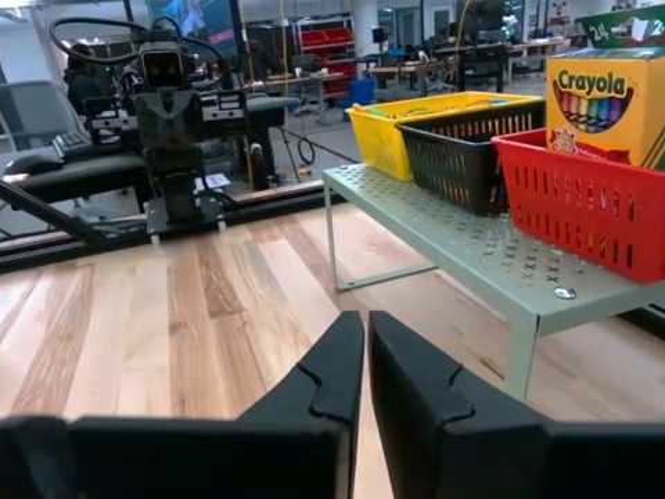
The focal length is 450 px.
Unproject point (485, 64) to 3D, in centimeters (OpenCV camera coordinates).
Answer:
(150.4, -181.8, 445.0)

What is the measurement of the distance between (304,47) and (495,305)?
4.451 metres

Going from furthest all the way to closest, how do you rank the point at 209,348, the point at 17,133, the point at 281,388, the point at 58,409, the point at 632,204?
the point at 17,133 → the point at 209,348 → the point at 58,409 → the point at 632,204 → the point at 281,388

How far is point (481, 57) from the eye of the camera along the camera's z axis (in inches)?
173.41

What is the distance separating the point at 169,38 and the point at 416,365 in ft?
1.954

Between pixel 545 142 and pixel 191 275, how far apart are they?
458mm

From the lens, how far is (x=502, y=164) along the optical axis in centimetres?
26.7

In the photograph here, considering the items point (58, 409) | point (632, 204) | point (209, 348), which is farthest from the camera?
point (209, 348)

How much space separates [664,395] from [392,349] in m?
0.351

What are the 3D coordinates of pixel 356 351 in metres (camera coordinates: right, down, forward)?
(0.004, 0.019, 0.083)

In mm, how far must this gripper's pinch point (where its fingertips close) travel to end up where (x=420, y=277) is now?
430

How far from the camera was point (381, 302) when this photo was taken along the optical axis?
1.599 ft

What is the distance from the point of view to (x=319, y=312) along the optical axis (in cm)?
48.1

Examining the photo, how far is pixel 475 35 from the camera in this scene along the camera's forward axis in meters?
4.183

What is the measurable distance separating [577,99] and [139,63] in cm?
48.6

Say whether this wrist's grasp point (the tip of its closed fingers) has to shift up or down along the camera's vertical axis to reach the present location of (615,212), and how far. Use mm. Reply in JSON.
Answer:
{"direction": "up", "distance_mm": 36}

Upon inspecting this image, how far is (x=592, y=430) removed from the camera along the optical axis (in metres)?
0.035

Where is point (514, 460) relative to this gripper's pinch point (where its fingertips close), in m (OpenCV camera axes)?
(0.008, 0.000, -0.069)

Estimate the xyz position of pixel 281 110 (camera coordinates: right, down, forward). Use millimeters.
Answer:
(-139, -380, 1228)

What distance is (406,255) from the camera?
1.923ft

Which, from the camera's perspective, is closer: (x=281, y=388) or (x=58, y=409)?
(x=281, y=388)

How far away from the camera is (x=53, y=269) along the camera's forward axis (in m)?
0.661

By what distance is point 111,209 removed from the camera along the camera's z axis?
1092 millimetres

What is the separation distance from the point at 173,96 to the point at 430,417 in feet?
1.717

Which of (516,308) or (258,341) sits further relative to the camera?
(258,341)

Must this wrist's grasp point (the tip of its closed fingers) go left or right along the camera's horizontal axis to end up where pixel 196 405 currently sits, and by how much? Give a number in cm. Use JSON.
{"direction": "left", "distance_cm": 12.0}

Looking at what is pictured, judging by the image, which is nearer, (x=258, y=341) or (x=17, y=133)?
(x=258, y=341)
